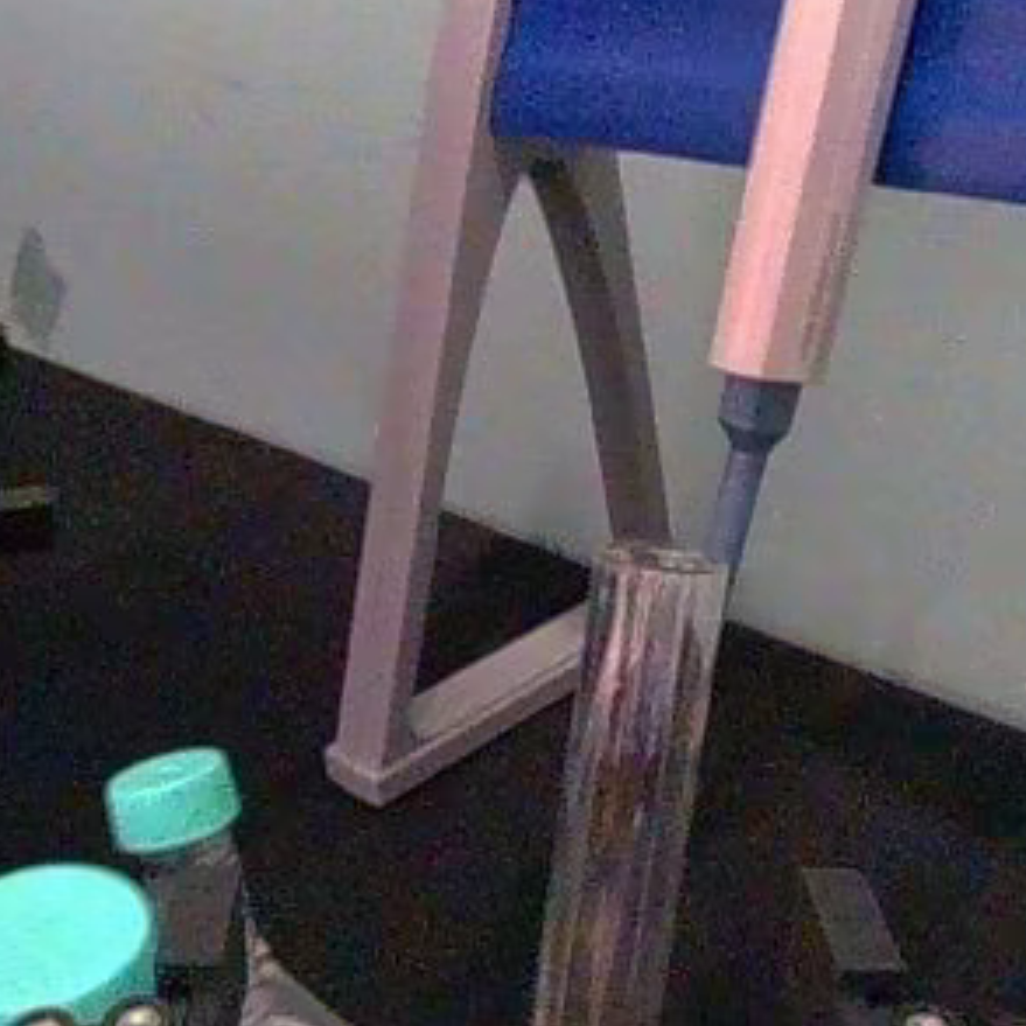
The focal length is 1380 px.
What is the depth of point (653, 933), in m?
0.187
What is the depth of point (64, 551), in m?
0.613
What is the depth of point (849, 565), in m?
0.503
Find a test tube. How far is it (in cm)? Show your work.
Position in the image: (656, 597)
Opposite edges: (556, 860), (681, 878)
Size in pixels = √((681 − 556)² + (878 − 860)²) = 126 px
Real size ≈ 1.7 cm
Depth = focal length × real size ÷ size in pixels = 1380 × 1.7 ÷ 126 = 18.6 cm
